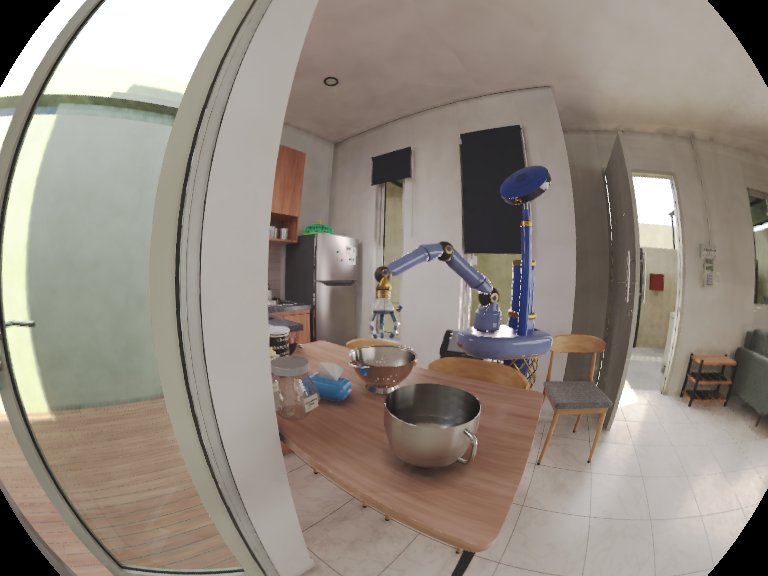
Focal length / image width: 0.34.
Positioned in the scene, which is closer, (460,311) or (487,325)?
(487,325)

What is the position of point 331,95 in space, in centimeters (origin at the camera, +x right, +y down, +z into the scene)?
(-51.2, -187.7, 202.9)

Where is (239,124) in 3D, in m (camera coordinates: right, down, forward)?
(-0.306, -0.347, 0.418)

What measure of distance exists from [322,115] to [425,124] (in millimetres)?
1131

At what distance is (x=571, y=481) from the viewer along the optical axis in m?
0.949

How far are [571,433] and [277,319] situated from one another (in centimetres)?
231.9

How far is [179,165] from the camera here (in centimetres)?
36.2

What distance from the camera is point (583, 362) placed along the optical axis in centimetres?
214.5

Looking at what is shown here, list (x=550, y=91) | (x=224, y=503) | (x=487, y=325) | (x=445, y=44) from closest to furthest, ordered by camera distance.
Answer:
(x=224, y=503) < (x=487, y=325) < (x=445, y=44) < (x=550, y=91)

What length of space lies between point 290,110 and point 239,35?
236.9 cm

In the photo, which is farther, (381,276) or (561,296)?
(561,296)

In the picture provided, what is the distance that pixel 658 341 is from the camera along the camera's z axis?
290.4 centimetres

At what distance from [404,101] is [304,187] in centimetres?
150.4

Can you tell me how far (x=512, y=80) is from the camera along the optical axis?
1565mm

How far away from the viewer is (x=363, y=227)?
2824 mm

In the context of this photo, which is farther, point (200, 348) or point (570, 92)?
point (570, 92)

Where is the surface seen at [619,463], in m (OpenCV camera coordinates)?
(1.550, 1.155, 0.923)

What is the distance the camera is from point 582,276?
2.170 meters

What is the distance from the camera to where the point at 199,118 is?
36.7cm

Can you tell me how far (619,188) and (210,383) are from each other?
279.5 cm

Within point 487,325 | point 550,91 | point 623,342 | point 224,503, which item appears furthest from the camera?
point 550,91

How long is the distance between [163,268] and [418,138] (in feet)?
8.515

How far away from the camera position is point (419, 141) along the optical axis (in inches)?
92.35
